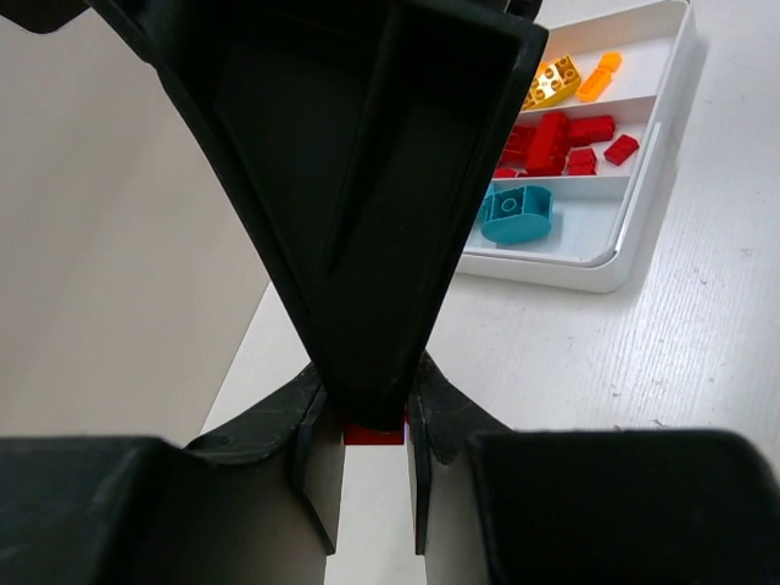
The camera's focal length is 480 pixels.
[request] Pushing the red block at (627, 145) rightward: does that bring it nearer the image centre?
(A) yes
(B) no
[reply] (B)
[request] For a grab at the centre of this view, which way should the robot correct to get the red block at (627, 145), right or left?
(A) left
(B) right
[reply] (B)
